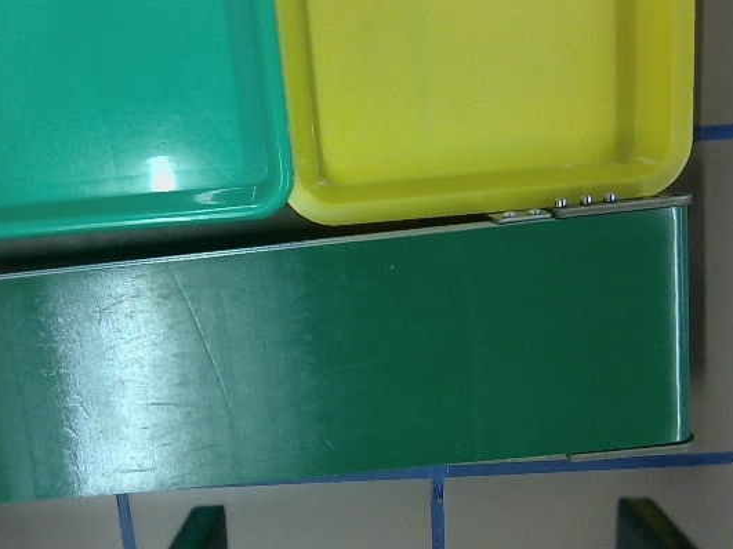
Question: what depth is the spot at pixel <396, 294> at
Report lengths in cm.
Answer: Approximately 38.9 cm.

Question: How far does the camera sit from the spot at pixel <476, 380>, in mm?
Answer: Approximately 398 mm.

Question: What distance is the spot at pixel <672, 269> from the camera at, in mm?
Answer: Approximately 382 mm.

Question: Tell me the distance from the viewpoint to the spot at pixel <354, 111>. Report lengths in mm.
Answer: Approximately 431 mm.

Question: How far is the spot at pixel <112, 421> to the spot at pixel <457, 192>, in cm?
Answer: Approximately 26.7 cm.

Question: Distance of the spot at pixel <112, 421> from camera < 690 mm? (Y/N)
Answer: Y.

